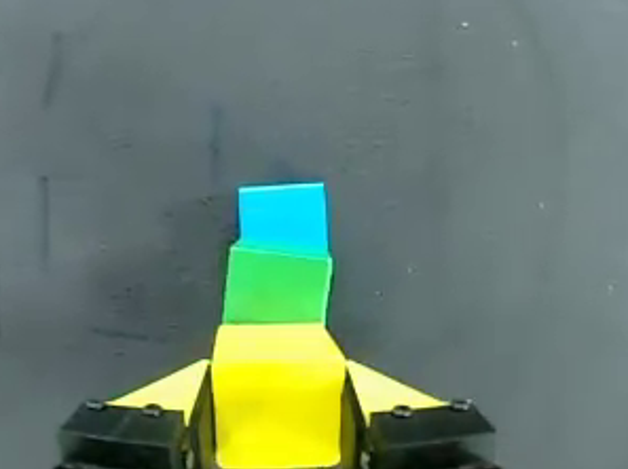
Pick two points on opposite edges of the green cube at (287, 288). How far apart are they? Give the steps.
Physical span ~ 2.9 cm
Edges: (227, 282), (328, 293)
Apparent span = sqrt((328 - 227)**2 + (293 - 282)**2) = 102 px
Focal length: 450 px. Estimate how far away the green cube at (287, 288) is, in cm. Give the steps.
Distance = focal length * physical span / apparent span = 450 * 2.9 / 102 = 12.8 cm
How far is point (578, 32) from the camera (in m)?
0.179
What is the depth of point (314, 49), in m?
0.186
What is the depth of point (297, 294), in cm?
12.7
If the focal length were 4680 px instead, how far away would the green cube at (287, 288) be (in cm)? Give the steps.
Distance = focal length * physical span / apparent span = 4680 * 2.9 / 102 = 133.1 cm
